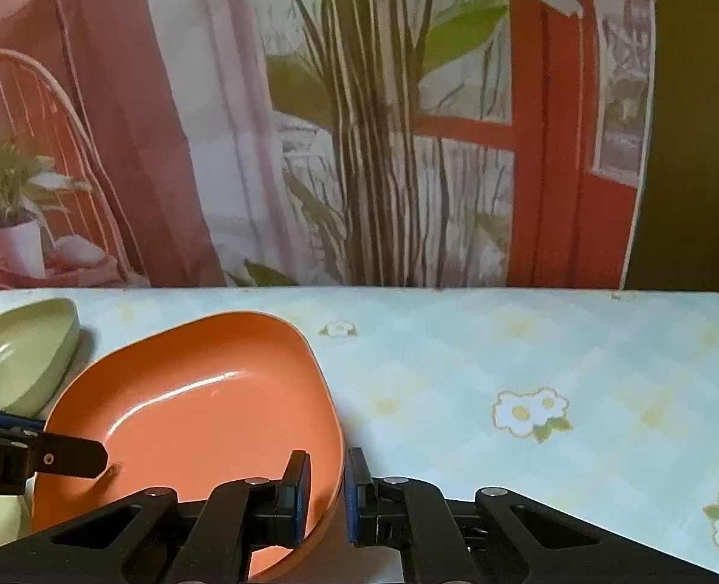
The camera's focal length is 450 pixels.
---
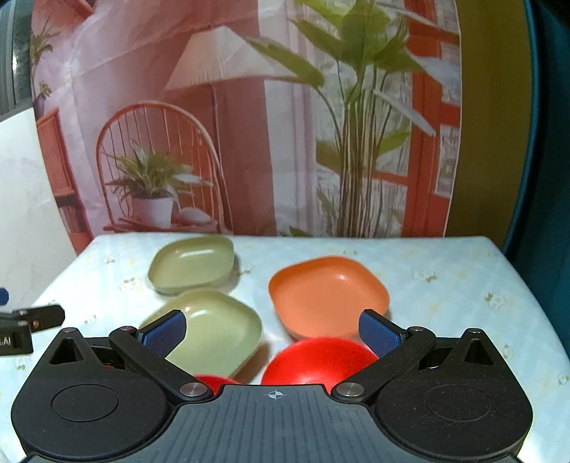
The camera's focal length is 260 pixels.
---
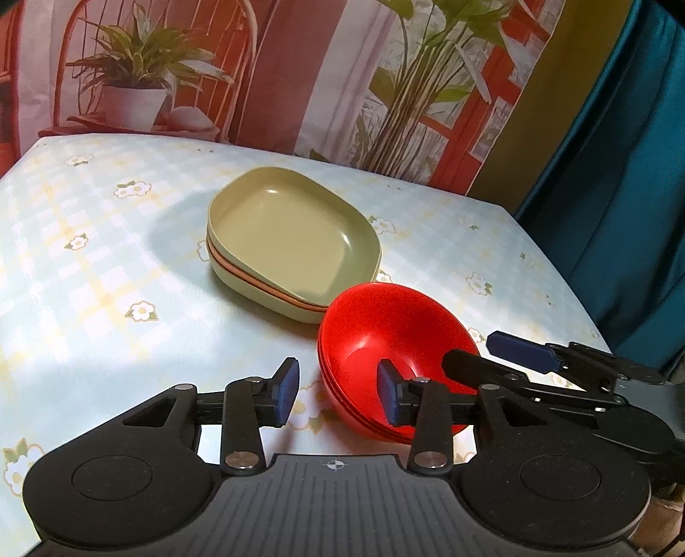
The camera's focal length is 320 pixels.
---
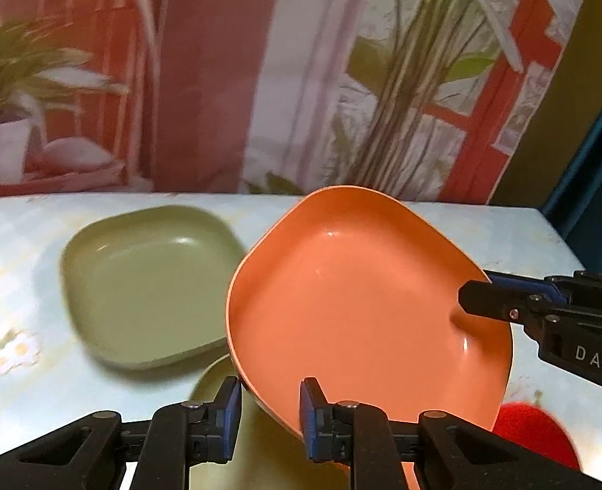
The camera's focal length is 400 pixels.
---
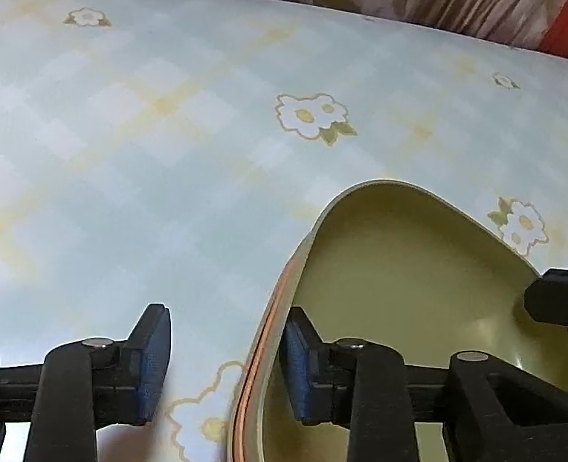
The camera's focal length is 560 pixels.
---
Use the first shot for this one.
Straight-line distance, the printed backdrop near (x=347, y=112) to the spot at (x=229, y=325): 21 cm.
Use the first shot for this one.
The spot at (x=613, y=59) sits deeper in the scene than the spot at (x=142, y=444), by 8 cm.
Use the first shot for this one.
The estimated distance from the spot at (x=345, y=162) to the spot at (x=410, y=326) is 15 cm.
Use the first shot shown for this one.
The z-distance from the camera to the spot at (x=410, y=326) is 31 cm.
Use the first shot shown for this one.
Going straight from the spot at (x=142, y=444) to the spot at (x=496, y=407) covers 18 cm.
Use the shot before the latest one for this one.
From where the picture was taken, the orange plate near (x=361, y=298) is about 21 cm away.
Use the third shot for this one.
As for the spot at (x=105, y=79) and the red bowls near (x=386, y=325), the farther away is the spot at (x=105, y=79).
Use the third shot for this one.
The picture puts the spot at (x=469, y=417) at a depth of 9 cm.
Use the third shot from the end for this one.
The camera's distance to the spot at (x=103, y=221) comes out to 25 cm.
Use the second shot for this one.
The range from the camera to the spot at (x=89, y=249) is 56 cm.
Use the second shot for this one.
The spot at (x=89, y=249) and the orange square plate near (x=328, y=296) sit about 58 cm from each other.
